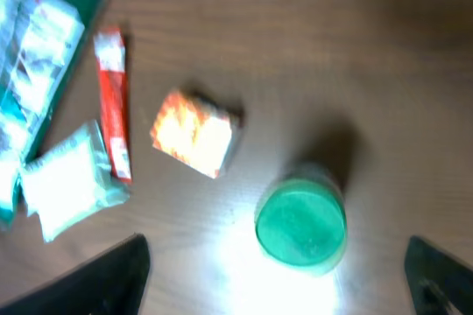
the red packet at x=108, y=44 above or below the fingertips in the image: Above.
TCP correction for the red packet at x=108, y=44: Left: 0.175 metres; up: 0.056 metres.
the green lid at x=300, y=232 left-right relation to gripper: Right.
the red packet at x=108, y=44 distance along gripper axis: 0.243 metres.
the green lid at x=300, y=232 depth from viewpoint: 0.185 metres.
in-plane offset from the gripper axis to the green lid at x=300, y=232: Right: 0.017 metres; down: 0.051 metres.
